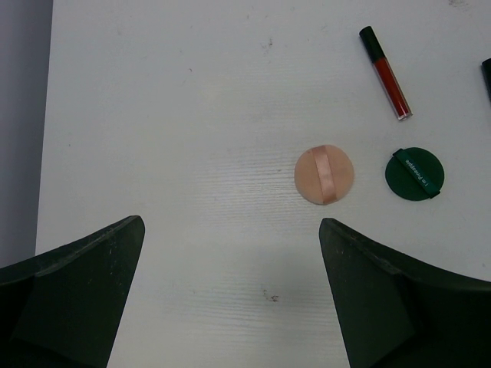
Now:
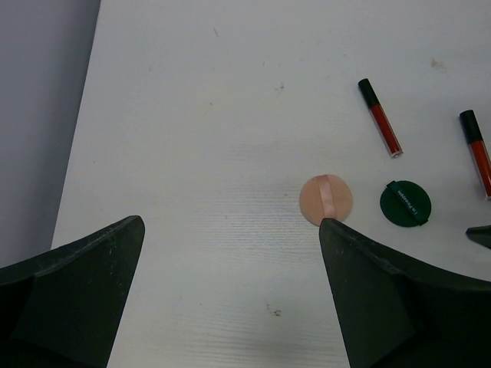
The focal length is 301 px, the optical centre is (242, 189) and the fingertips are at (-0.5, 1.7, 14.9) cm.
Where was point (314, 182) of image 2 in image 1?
[309, 155]
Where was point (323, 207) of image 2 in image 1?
[321, 184]
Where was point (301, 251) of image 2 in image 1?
[298, 232]
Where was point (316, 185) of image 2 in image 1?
[312, 159]
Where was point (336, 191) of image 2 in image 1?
[335, 164]
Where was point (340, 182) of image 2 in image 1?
[339, 154]
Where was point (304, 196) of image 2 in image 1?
[299, 172]
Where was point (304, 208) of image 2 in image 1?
[300, 184]
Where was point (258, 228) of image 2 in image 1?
[250, 208]
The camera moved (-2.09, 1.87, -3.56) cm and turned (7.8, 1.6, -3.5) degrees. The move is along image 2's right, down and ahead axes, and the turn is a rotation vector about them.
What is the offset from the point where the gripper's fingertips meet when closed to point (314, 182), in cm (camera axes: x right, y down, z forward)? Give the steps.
In image 1: (309, 155)
Lens distortion: small
With the camera's turn undone = (309, 155) rotated by (-7.8, -1.6, 3.5) degrees = (301, 200)
Parallax in y = 200 - 182 = 18 px
Pixels from centre = 200 - 189 = 11 px
Depth = (focal length * move down - pixels from centre * move ahead) / parallax = (301 * 1.87 - 11 * (-3.56)) / 18 = (562.87 - (-39.16)) / 18 = 602.03 / 18 = 33.4 cm
Right of the camera = (x - centre x) * depth / focal length = (314 - 242) * 33.4 / 301 = 8.0 cm
Down from the camera = (y - centre y) * depth / focal length = (182 - 189) * 33.4 / 301 = -0.8 cm
Offset = (right, down, depth) - fingertips = (8.0, -0.8, 33.4) - (-0.5, 1.7, 14.9) = (8.5, -2.5, 18.5) cm
Would closing now pinch that exact spot? no
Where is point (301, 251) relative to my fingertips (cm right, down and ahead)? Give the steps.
In image 1: (298, 232)
Lens distortion: small
With the camera's turn undone = (298, 232) rotated by (-7.8, -1.6, 3.5) degrees = (287, 278)
Parallax in y = 278 - 251 = 27 px
Pixels from centre = 278 - 189 = 89 px
Depth = (focal length * move down - pixels from centre * move ahead) / parallax = (301 * 1.87 - 89 * (-3.56)) / 27 = (562.87 - (-316.84)) / 27 = 879.71 / 27 = 32.6 cm
Right of the camera = (x - centre x) * depth / focal length = (301 - 242) * 32.6 / 301 = 6.4 cm
Down from the camera = (y - centre y) * depth / focal length = (251 - 189) * 32.6 / 301 = 6.7 cm
Offset = (right, down, depth) - fingertips = (6.4, 6.7, 32.6) - (-0.5, 1.7, 14.9) = (6.9, 5.0, 17.7) cm
Would closing now pinch that exact spot? no
